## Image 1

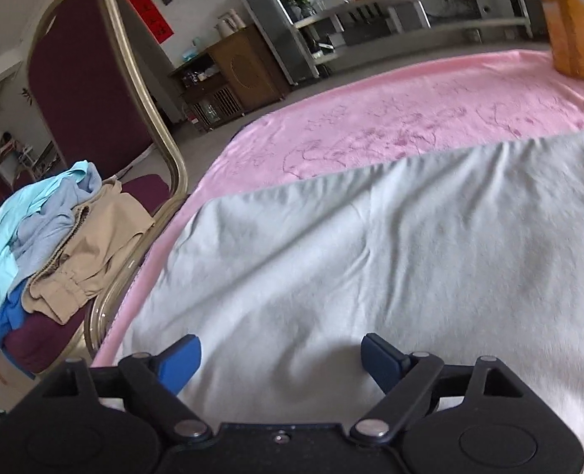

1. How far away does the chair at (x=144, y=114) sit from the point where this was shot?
465 millimeters
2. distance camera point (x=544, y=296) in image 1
117 millimeters
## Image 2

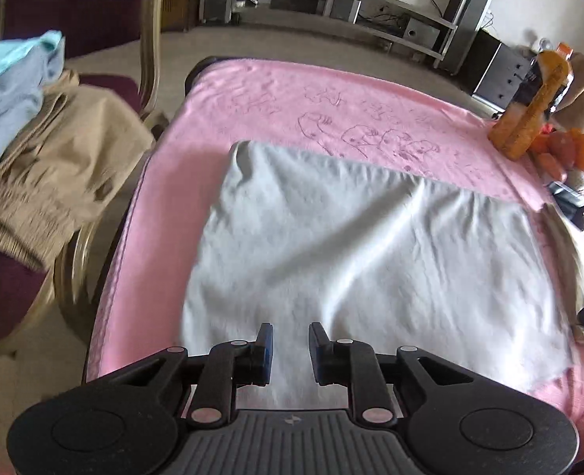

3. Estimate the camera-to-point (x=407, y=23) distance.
1680 millimeters
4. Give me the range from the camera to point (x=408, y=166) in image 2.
351 millimeters
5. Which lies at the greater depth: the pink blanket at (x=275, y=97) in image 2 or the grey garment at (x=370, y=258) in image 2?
The pink blanket
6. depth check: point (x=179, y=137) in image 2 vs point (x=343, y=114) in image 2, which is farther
Point (x=343, y=114) in image 2
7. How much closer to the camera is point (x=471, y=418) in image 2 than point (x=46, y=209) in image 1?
303 millimeters
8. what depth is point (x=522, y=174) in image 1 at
174 millimeters
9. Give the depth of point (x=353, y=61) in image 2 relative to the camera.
1619 millimeters
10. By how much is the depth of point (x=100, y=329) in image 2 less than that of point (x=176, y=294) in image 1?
81 millimeters
